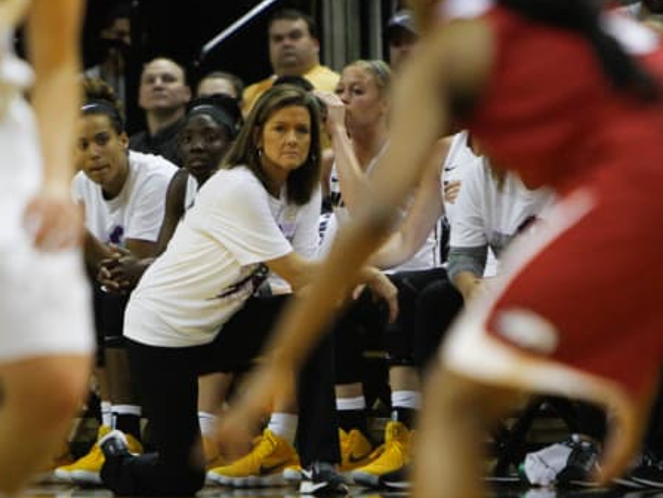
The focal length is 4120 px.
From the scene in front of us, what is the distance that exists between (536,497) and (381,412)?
4.07 meters

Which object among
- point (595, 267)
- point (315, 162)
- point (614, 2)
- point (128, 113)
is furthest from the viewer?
point (128, 113)

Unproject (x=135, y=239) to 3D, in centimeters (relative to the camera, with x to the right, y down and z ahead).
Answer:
(-87, -4, 1837)

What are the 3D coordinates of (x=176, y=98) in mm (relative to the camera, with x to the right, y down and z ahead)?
(-797, -774, 21235)

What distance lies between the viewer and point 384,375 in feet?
61.9

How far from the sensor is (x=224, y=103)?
757 inches

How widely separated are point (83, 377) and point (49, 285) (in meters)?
0.29

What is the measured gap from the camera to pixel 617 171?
6194 millimetres

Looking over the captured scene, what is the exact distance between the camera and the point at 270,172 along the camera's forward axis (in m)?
16.3

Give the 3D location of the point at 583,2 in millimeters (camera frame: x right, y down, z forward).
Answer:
(394, -385, 6442)

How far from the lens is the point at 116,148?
1854 cm

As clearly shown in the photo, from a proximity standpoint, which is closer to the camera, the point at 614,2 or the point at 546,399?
the point at 546,399

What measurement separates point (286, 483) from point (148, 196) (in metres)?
2.01

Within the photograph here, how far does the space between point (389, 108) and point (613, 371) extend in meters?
11.3

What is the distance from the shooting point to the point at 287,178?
16517 mm

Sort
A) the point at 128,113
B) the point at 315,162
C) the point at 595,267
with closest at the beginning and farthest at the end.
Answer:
the point at 595,267 < the point at 315,162 < the point at 128,113

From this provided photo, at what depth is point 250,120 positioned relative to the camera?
16204 millimetres

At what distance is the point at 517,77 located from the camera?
628cm

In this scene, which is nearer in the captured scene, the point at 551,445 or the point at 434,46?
the point at 434,46

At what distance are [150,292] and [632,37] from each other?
9972 mm

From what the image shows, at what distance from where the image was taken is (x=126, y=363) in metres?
18.0

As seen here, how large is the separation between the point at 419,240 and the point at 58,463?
397 centimetres

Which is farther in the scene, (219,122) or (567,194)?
(219,122)
